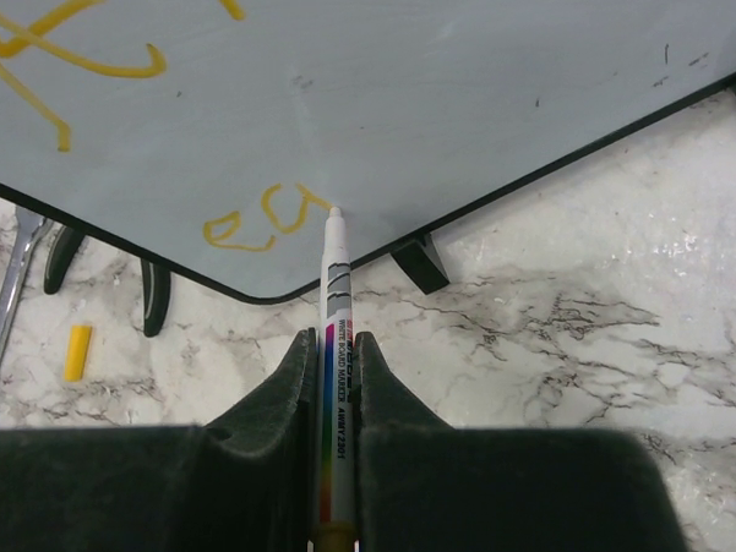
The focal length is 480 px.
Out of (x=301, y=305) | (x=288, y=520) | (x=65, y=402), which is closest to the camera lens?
(x=288, y=520)

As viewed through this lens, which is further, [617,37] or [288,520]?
[617,37]

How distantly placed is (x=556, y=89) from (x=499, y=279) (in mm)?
86

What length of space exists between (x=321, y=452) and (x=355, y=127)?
0.346 feet

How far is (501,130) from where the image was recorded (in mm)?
172

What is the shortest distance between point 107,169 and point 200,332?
15.9cm

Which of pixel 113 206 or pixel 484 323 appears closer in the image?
pixel 113 206

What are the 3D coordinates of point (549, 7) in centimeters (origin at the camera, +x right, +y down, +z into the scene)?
(5.2, -7.6, 13.6)

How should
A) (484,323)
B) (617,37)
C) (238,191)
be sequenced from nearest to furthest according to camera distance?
(617,37), (238,191), (484,323)

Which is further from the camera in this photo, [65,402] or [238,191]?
[65,402]

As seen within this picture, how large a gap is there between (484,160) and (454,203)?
0.96 inches

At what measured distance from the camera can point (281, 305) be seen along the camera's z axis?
0.885 feet

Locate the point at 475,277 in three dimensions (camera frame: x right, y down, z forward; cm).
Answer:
(5.0, 0.1, 22.3)

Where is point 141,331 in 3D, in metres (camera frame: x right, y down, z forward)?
(-0.152, 0.037, 0.319)

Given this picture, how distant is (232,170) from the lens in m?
0.166

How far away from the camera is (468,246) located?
226 millimetres

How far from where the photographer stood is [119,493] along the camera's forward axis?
32 mm

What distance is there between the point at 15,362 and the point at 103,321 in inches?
4.51

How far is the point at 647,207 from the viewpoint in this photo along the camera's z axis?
194 millimetres

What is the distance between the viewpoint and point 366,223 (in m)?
0.205

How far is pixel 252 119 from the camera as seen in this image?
0.150 meters

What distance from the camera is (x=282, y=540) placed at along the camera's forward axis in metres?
0.068

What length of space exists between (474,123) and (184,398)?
23.9 centimetres
